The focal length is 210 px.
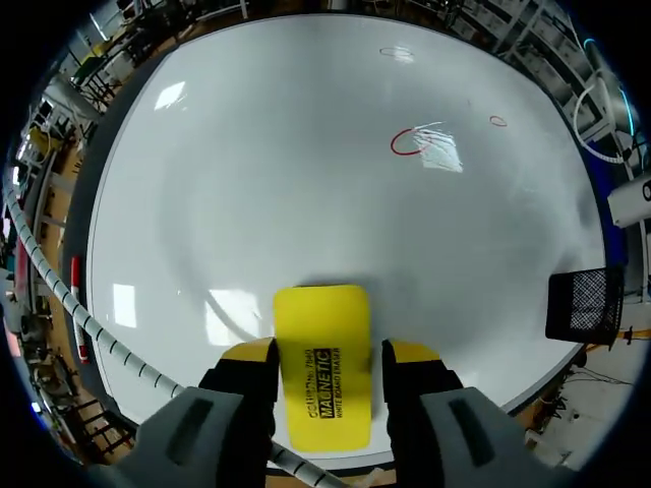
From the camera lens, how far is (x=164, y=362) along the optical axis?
11.4 cm

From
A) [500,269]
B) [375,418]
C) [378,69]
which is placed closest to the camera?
[375,418]

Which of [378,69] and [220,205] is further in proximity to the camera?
[378,69]

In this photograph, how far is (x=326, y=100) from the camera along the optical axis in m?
0.15

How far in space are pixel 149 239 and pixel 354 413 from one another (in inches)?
7.51

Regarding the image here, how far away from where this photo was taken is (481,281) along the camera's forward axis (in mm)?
134

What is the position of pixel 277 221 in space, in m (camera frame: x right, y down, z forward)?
(-0.035, -0.018, 0.135)

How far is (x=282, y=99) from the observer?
15.2cm

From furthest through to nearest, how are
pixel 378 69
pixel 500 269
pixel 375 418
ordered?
pixel 378 69, pixel 500 269, pixel 375 418

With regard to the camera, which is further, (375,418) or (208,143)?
(208,143)

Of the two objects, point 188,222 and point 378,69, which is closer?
point 188,222

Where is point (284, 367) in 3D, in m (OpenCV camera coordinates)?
(-0.023, 0.059, 0.093)

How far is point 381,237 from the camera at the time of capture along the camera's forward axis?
0.446 ft

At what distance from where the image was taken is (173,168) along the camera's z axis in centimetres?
13.9

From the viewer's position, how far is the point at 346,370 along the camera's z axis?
92 millimetres

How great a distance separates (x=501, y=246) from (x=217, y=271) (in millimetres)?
222

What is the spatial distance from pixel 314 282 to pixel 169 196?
0.451 feet

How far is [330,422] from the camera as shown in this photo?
8.4cm

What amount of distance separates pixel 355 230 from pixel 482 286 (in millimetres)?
109

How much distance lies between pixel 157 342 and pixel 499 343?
0.28m

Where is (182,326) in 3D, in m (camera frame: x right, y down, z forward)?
(-0.107, 0.056, 0.121)

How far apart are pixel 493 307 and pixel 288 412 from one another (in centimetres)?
16.4

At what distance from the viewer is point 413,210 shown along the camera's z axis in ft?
0.46
